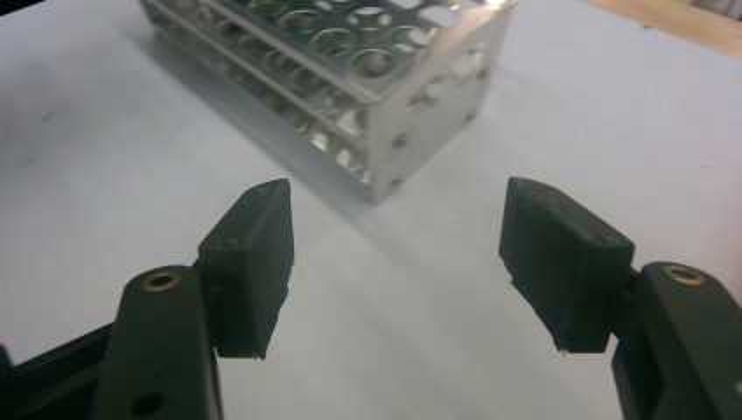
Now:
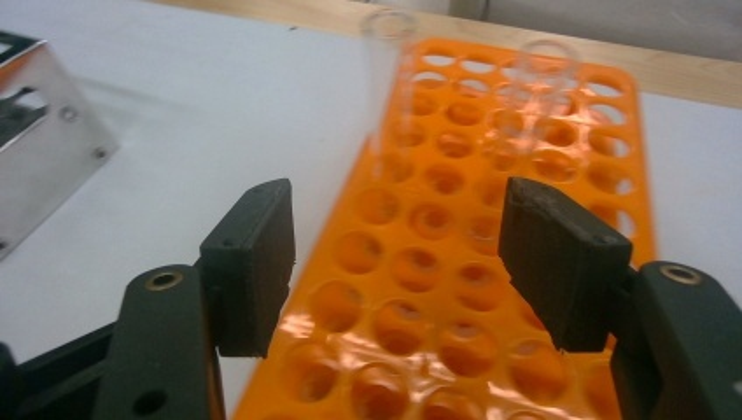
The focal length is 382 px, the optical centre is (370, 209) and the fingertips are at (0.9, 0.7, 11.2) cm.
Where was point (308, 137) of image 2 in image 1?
[687, 159]
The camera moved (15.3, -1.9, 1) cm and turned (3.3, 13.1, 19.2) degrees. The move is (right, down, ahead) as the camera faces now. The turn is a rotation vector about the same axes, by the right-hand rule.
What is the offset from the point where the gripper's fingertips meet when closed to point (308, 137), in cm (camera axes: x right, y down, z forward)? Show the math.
Same point in image 1: (687, 159)
Lens distortion: small
With the camera's turn undone = (687, 159) rotated by (-3.3, -13.1, -19.2) degrees = (536, 113)
Parallax in x = 536 - 308 = 228 px
Pixels from centre = 536 - 370 = 166 px
Depth = (focal length * move right - pixels from centre * move ahead) / parallax = (382 * 15.3 - 166 * 1) / 228 = (5844.6 - 166) / 228 = 5678.6 / 228 = 24.9 cm
Right of the camera = (x - centre x) * depth / focal length = (308 - 370) * 24.9 / 382 = -4.0 cm
Down from the camera = (y - centre y) * depth / focal length = (137 - 209) * 24.9 / 382 = -4.7 cm
From the fingertips = (right, down, depth) - fingertips = (-4.0, -4.7, 24.9) - (0.9, 0.7, 11.2) = (-4.9, -5.4, 13.7) cm
If I closed now, would that point be between the fingertips? no
